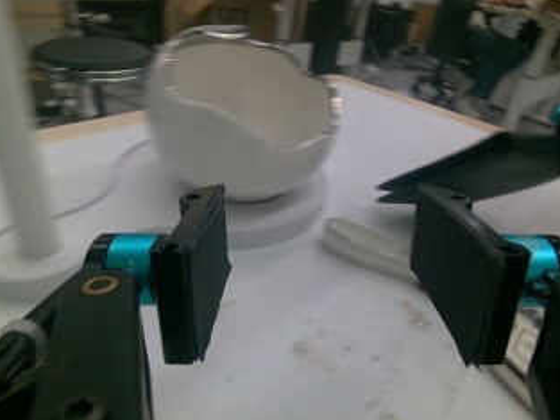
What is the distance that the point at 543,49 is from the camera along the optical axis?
8.356 feet

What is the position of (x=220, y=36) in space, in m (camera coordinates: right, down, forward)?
(-0.040, -0.118, 0.265)

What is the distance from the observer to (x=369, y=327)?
217 millimetres

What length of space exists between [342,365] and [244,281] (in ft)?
0.25

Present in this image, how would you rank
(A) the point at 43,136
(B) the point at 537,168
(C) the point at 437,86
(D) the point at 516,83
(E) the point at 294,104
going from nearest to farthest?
(B) the point at 537,168
(E) the point at 294,104
(A) the point at 43,136
(D) the point at 516,83
(C) the point at 437,86

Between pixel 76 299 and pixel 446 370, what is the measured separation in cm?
19.3

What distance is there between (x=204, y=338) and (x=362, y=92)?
23.70 inches

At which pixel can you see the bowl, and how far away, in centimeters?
[238,122], 21.9 centimeters

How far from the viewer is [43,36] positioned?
163.6 cm

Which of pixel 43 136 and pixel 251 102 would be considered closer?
pixel 251 102

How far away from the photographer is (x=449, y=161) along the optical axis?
0.846 ft

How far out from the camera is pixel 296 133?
1.046 feet

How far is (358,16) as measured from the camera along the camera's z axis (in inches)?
104.41

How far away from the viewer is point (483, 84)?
9.123 ft

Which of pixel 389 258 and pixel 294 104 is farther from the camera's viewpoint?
pixel 294 104

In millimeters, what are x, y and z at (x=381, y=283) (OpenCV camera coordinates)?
(66, 47, 249)

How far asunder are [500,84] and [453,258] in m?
3.21

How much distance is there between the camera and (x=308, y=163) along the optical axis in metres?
0.26
